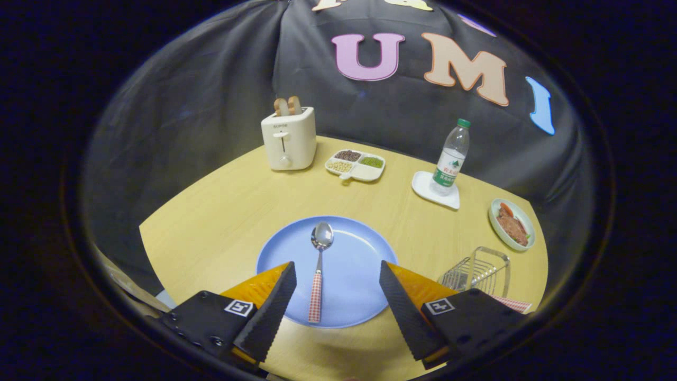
Which of the spot at 328,219 and the blue plate @ 354,274 is at the front, depth-wise? -> blue plate @ 354,274
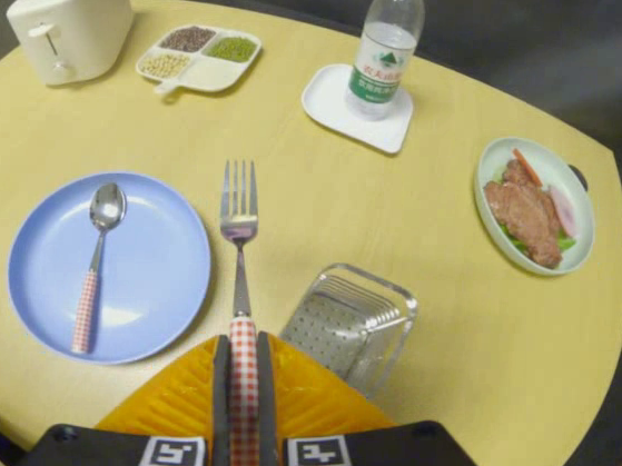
Which of the spot at 307,304 and the fork @ 239,234 is at the front, depth-wise? -> fork @ 239,234
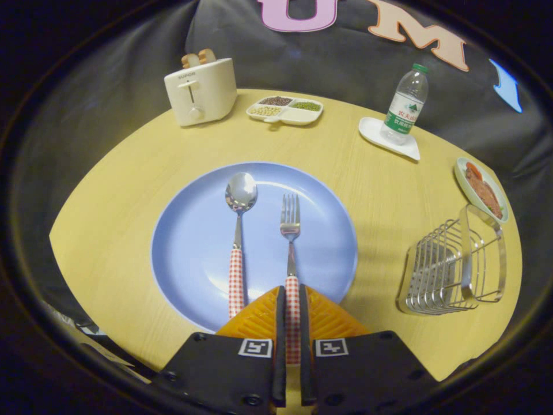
Which of the spot at 340,326 and the spoon @ 238,242 is at the front, depth-wise? -> spot at 340,326
